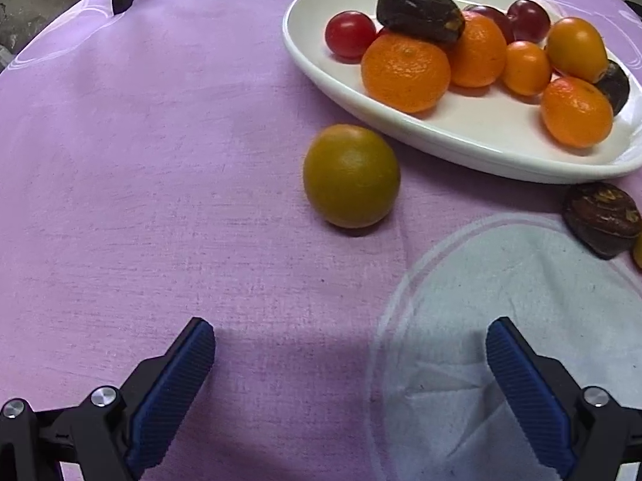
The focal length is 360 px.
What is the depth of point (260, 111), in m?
0.188
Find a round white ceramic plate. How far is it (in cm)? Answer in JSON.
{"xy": [493, 131], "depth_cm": 17.7}
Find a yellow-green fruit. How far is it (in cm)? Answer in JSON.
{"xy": [349, 168], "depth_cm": 12.7}
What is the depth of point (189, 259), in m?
0.137
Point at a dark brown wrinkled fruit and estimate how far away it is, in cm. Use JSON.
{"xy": [613, 84], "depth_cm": 16.9}
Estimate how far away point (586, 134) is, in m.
0.156
